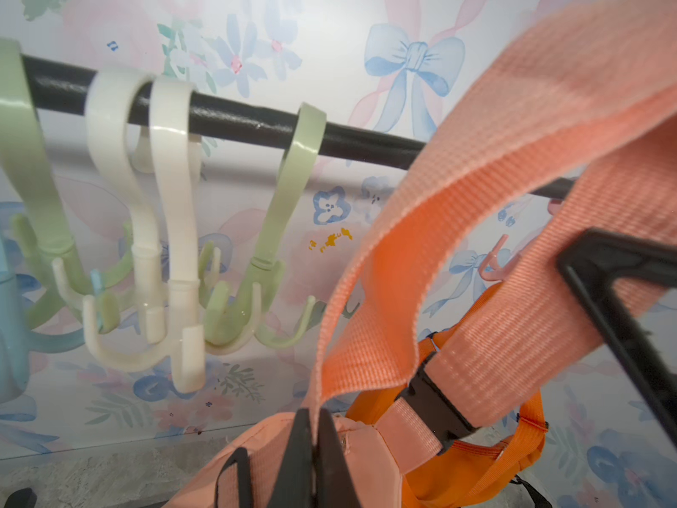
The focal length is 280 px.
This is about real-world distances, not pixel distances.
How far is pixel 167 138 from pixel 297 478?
111 mm

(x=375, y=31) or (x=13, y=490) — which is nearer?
(x=375, y=31)

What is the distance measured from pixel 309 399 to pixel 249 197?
32.6 cm

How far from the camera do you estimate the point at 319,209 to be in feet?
1.39

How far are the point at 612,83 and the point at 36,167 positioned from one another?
17.5 centimetres

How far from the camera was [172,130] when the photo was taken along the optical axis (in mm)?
103

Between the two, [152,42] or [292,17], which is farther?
[292,17]

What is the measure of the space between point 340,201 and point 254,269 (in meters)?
0.28

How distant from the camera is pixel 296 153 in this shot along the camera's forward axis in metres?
0.13

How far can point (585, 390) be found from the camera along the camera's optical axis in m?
0.67

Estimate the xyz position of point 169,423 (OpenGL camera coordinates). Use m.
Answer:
(-0.327, -0.304, -0.512)

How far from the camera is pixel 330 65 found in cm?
34.2

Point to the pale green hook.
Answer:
(270, 271)

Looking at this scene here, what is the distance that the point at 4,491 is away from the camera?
377 mm

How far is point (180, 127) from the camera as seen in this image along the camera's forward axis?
0.10m

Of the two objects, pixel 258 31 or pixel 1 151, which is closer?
pixel 1 151

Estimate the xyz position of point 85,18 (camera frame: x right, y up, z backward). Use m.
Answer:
(-0.232, 0.202, -0.243)

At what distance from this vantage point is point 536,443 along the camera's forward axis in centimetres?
35.2
